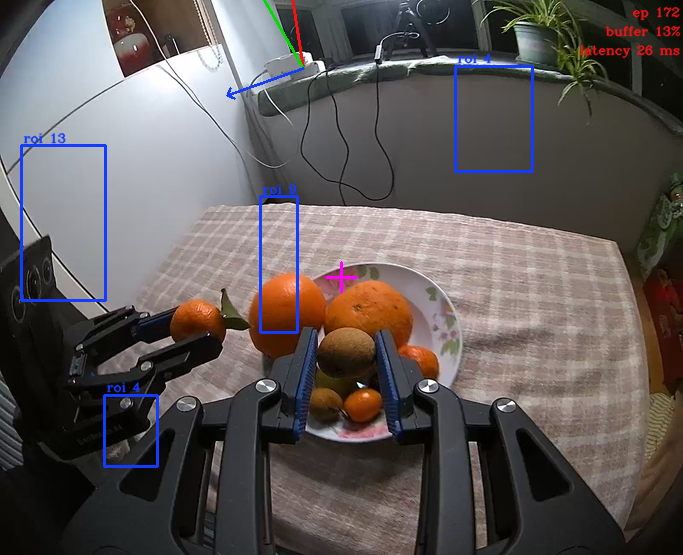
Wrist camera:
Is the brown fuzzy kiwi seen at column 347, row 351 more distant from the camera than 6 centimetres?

yep

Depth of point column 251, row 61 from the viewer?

Approximately 56.7 centimetres.

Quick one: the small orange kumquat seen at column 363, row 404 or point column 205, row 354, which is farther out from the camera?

The small orange kumquat seen at column 363, row 404, it's more distant.

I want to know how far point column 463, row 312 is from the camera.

Maybe 24.6 centimetres.

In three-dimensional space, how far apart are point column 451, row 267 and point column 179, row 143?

roughly 61.1 centimetres

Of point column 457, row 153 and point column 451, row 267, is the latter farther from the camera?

nope

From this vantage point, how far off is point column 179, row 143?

Point column 179, row 143 sits about 47.3 centimetres away.

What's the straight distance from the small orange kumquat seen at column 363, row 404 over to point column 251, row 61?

I get 86.9 centimetres.

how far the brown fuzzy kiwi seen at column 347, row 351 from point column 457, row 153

Roughly 57.2 centimetres in a straight line.

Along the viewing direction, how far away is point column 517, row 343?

I'd estimate 20.5 centimetres.

